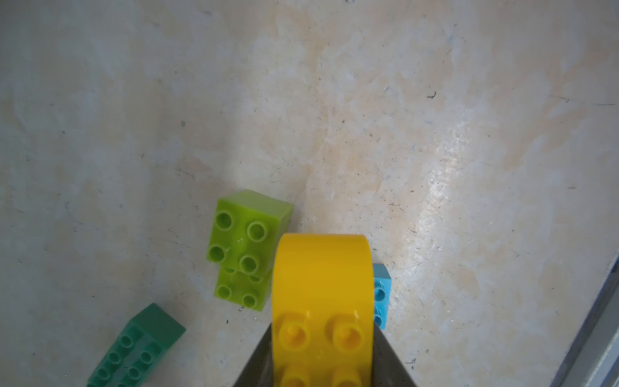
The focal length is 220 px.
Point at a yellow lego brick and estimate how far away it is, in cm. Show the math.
Position in the image: (323, 277)
Opposite edges: (272, 310), (373, 310)
Span in pixels = 373 - 272 = 101 px
Real span ≈ 3.0 cm
Distance = focal length · real span / span in pixels = 220 · 3.0 / 101 = 6.5 cm
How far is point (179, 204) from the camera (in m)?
0.141
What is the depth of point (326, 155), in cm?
13.1
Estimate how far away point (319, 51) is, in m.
0.121
